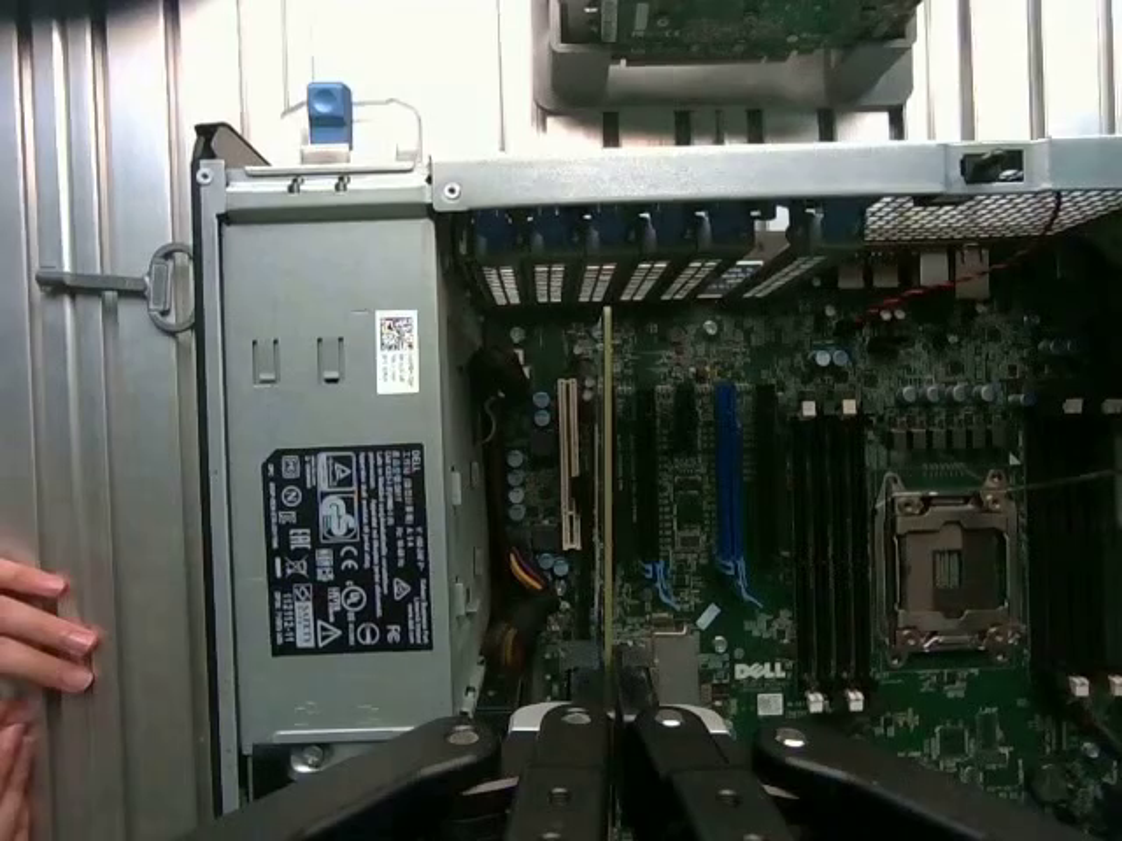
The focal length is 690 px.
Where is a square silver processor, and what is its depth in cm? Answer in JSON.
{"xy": [944, 547], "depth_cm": 35.8}
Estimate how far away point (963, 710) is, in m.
0.36
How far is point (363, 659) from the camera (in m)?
0.21
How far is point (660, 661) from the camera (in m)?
0.35
